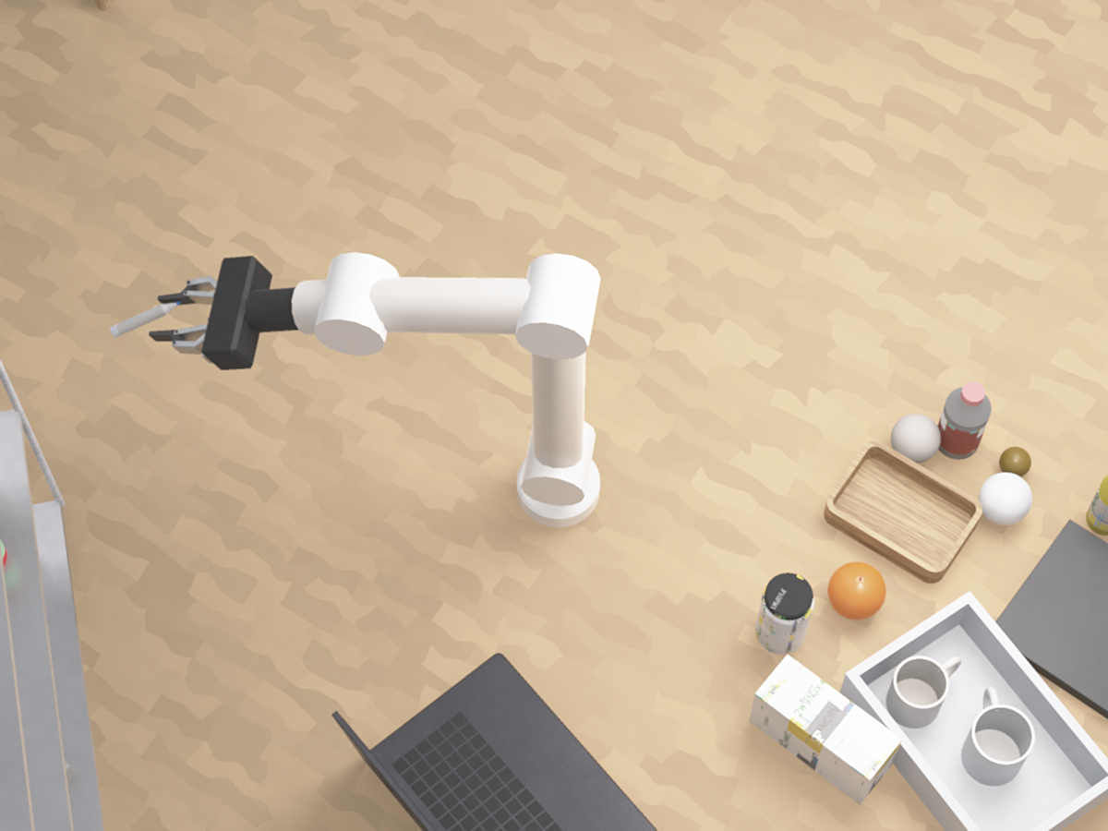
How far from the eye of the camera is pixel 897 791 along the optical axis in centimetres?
285.2

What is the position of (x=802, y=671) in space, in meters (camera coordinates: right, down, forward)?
(0.311, 0.320, 2.820)

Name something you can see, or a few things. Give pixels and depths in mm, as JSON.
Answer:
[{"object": "bottle", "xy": [964, 421], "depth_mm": 2980}, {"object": "jar", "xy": [784, 613], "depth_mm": 2826}]

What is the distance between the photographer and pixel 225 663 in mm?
2931

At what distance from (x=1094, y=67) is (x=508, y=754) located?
4.528ft

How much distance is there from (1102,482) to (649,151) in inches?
32.49

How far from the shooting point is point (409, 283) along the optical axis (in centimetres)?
263.7

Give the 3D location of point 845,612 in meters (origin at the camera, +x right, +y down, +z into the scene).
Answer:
(0.377, 0.255, 2.920)

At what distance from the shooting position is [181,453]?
3.07m

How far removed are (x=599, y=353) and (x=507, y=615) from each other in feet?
1.35

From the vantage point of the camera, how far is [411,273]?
320.4 centimetres

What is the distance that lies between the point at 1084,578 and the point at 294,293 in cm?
110.3

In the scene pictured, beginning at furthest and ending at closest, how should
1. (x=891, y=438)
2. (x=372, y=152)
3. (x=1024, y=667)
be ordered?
(x=372, y=152) > (x=891, y=438) > (x=1024, y=667)

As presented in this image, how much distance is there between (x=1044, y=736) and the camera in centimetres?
288.3

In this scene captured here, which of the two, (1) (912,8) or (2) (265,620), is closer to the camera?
(2) (265,620)

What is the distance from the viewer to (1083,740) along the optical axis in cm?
280.5

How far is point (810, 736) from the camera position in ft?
9.14
